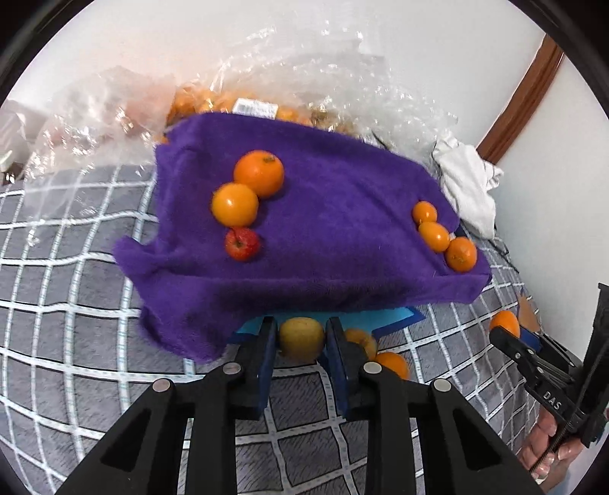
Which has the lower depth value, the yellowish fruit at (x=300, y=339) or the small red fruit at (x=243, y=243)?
yellowish fruit
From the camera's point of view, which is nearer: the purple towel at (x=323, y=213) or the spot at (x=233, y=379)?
spot at (x=233, y=379)
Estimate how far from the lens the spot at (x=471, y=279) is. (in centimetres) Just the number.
19.8
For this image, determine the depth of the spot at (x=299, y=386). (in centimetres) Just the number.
13.0
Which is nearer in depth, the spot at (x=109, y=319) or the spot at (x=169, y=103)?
spot at (x=109, y=319)
